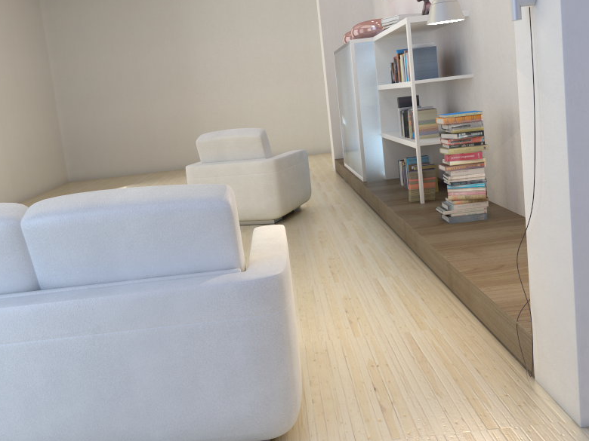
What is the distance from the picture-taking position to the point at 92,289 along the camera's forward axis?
79.6 inches

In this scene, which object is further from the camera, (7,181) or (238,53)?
(238,53)

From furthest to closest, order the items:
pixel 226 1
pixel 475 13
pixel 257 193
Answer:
pixel 226 1, pixel 257 193, pixel 475 13

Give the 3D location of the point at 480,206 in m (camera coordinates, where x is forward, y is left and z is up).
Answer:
(4.34, -1.19, 0.09)

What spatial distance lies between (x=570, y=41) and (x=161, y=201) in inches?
48.9

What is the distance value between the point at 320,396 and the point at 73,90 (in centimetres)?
1075

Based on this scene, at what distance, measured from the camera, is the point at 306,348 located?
2920 mm

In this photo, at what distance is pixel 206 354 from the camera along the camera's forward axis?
77.8 inches

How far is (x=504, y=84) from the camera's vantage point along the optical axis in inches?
172

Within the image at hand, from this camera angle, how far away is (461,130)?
13.9 feet

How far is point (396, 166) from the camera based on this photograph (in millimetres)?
6688

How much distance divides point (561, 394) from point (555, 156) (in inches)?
30.3

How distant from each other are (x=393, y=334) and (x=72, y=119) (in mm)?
10351

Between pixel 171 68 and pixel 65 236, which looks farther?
pixel 171 68

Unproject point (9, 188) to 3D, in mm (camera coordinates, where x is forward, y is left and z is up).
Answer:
(9431, 4087, 464)

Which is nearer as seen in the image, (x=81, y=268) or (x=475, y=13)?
(x=81, y=268)

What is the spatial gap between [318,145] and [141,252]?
10.4m

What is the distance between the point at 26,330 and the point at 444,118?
9.90 ft

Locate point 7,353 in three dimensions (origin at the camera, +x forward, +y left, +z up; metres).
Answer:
(1.95, 0.85, -0.39)

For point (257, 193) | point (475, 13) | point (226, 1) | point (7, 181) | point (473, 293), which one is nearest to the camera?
point (473, 293)

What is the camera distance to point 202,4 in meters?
11.7

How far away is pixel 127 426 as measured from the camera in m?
2.01

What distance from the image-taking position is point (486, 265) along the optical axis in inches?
130
